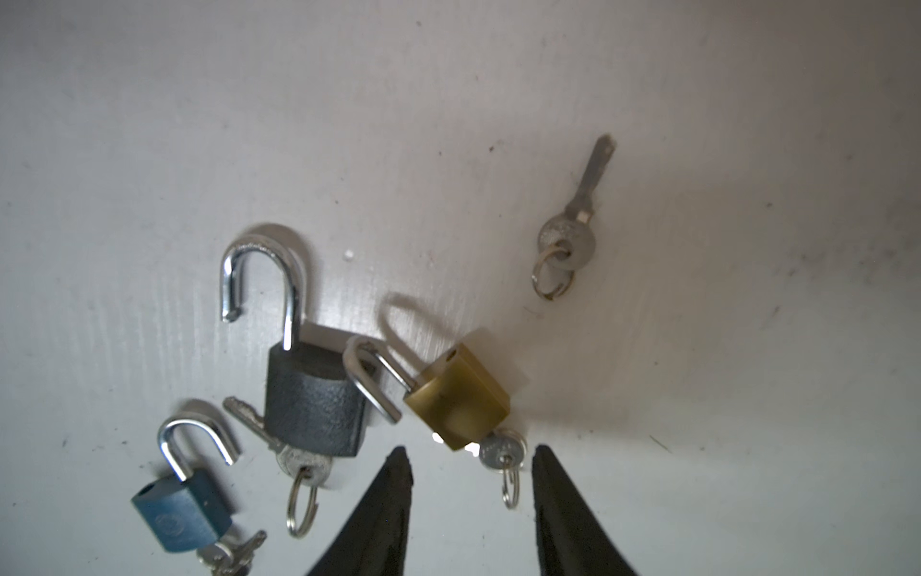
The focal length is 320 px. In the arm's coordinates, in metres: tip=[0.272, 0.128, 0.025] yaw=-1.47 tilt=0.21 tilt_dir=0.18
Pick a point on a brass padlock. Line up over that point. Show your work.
Brass padlock: at (458, 394)
Spot straight below the gripper: (468, 441)
Gap right in the image ≈ -0.003 m
Gap up in the image ≈ 0.015 m
Image right, in the arm's axes = (cos(yaw), sin(yaw)) = (cos(-1.47), sin(-1.47)) = (0.101, -0.995)
Image up, in the arm's axes = (-sin(yaw), cos(yaw)) = (0.995, 0.101)
Move = gap right · image right + gap up · image up = -0.003 · (0.101, -0.995) + 0.015 · (0.995, 0.101) = (0.015, 0.005) m
New position = tip + move = (0.272, 0.128) + (0.015, 0.005) = (0.287, 0.133) m
Length of the move = √(0.015² + 0.005²) = 0.016 m
Lined up already (within 0.02 m)? 0.016 < 0.02, so yes
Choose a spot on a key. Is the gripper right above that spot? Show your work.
Key: at (500, 451)
Spot straight below the gripper: (468, 441)
Gap right in the image ≈ 0.011 m
Gap up in the image ≈ -0.009 m
Image right, in the arm's axes = (cos(yaw), sin(yaw)) = (cos(-1.47), sin(-1.47)) = (0.101, -0.995)
Image up, in the arm's axes = (-sin(yaw), cos(yaw)) = (0.995, 0.101)
Move = gap right · image right + gap up · image up = 0.011 · (0.101, -0.995) + (-0.009) · (0.995, 0.101) = (-0.008, -0.012) m
New position = tip + move = (0.272, 0.128) + (-0.008, -0.012) = (0.264, 0.116) m
Length of the move = √((-0.008)² + (-0.012)²) = 0.014 m
Lined up (within 0.02 m)? 0.014 < 0.02, so yes
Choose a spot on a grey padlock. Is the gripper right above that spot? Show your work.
Grey padlock: at (314, 403)
Spot straight below the gripper: (468, 441)
Gap right in the image ≈ -0.046 m
Gap up in the image ≈ 0.014 m
Image right, in the arm's axes = (cos(yaw), sin(yaw)) = (cos(-1.47), sin(-1.47)) = (0.101, -0.995)
Image up, in the arm's axes = (-sin(yaw), cos(yaw)) = (0.995, 0.101)
Move = gap right · image right + gap up · image up = -0.046 · (0.101, -0.995) + 0.014 · (0.995, 0.101) = (0.009, 0.047) m
New position = tip + move = (0.272, 0.128) + (0.009, 0.047) = (0.281, 0.175) m
Length of the move = √(0.009² + 0.047²) = 0.048 m
Lined up (within 0.02 m)? 0.048 ≥ 0.02, so no
